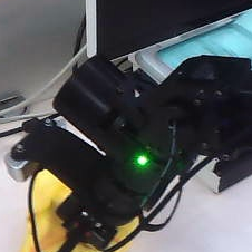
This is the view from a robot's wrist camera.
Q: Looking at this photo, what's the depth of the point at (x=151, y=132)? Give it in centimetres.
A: The depth is 37.5 cm.
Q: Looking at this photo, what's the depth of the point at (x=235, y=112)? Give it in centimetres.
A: The depth is 34.1 cm.
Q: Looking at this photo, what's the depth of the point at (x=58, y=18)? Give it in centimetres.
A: The depth is 68.5 cm.
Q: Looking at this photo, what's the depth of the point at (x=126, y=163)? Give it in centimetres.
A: The depth is 40.4 cm.
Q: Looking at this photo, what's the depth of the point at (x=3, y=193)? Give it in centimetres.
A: The depth is 61.6 cm.
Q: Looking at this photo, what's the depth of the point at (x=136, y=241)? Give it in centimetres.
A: The depth is 56.9 cm.
